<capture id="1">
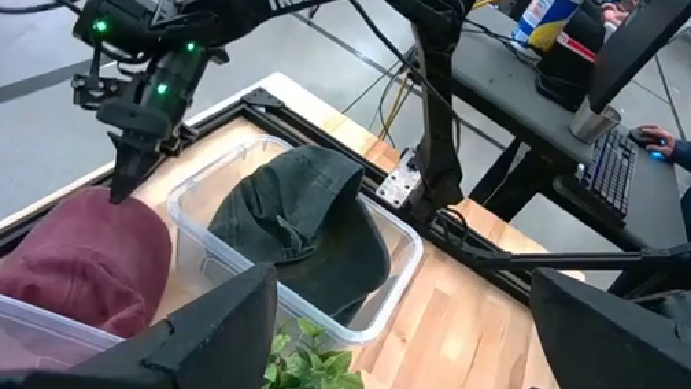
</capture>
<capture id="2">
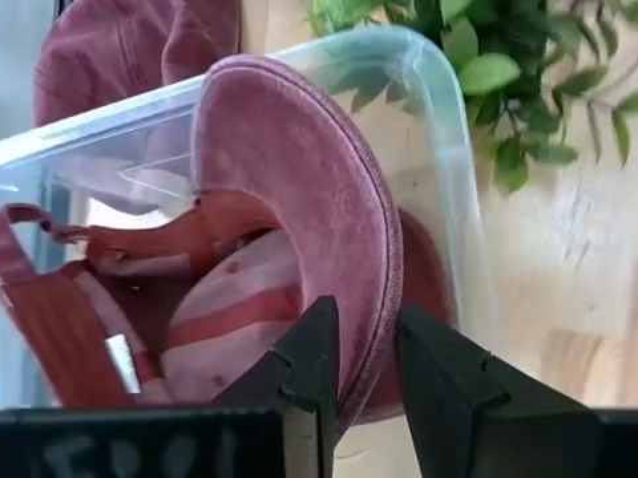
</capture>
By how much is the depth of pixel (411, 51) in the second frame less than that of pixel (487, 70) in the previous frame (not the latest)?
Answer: 0.860m.
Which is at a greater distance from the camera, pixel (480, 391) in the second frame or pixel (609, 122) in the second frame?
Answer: Pixel (609, 122) in the second frame.
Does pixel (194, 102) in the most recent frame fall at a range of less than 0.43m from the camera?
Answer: Yep.
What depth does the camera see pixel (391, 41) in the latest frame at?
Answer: 0.168m.
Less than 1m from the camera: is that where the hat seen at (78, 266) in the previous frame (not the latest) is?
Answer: Yep.
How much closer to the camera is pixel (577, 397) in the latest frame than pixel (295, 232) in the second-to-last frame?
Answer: 0.245m.
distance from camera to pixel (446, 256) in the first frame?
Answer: 0.781m.
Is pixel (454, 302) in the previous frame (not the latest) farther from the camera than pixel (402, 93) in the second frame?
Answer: Yep.
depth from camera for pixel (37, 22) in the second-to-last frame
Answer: 2.169m.
